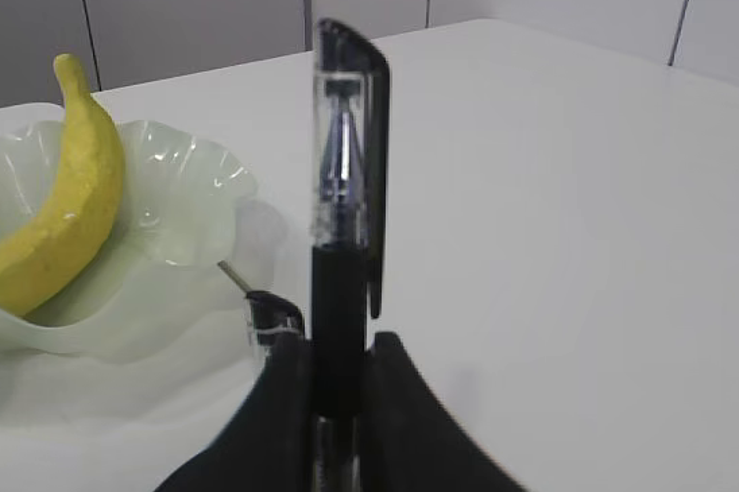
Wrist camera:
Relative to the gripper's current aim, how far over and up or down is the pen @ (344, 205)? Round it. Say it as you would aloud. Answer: Right by zero centimetres, up by three centimetres.
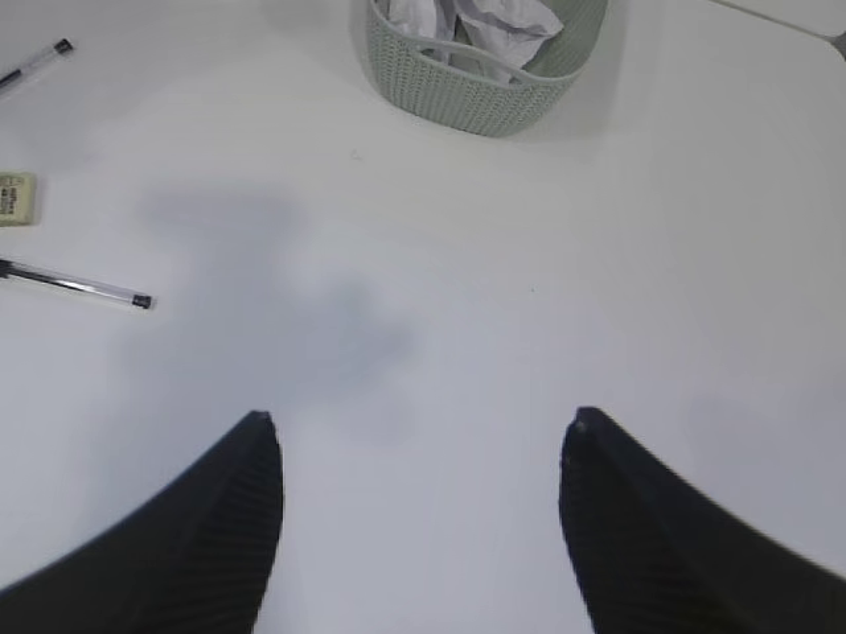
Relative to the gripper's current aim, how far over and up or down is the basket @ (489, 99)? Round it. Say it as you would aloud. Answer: Right by five centimetres, up by one centimetre.
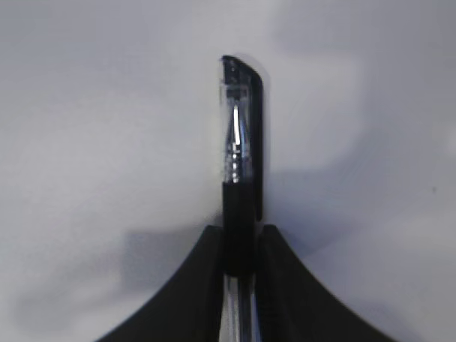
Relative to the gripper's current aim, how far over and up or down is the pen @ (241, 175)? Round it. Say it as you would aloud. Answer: Right by zero centimetres, up by two centimetres.
